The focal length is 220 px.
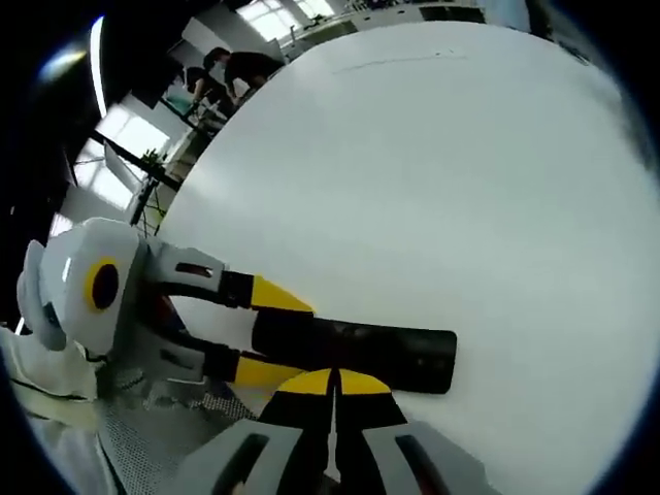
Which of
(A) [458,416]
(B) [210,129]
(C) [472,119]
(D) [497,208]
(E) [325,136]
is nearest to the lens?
(A) [458,416]

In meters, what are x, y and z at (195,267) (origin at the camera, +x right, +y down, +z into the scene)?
(-0.091, 0.002, 0.125)

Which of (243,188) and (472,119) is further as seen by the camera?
(243,188)

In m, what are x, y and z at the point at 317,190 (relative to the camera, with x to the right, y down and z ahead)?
(-0.015, -0.074, 0.210)

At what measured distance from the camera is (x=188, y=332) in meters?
0.245

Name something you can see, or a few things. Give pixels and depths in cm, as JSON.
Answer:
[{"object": "remote", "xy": [381, 356], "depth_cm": 11.9}]

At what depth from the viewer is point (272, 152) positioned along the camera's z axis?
0.292m

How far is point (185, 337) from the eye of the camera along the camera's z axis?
0.117m

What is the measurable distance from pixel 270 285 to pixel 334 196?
0.336ft

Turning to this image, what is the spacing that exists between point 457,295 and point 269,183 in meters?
0.245

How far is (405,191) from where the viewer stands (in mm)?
162

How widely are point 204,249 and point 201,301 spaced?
3.42 inches

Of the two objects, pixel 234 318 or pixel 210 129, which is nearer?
pixel 234 318

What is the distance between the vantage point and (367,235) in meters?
0.165

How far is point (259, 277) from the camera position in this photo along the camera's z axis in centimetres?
14.2

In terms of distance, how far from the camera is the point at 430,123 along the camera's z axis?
6.82 inches

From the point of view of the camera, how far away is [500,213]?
0.387 ft

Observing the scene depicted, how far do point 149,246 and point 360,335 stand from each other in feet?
0.509
